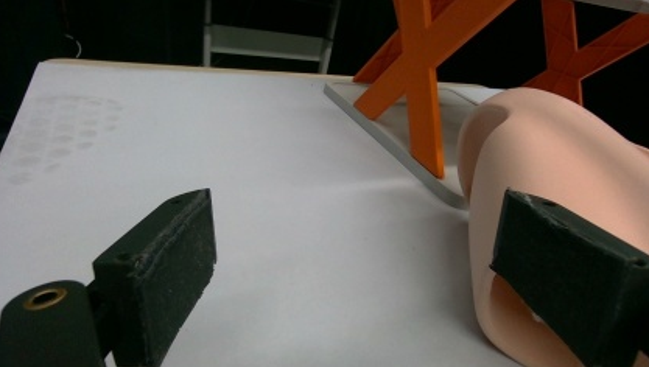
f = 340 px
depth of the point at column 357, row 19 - 2405 mm
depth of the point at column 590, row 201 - 145 mm
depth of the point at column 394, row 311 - 176 mm
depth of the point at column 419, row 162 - 295 mm
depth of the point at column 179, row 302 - 77 mm
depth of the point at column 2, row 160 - 205 mm
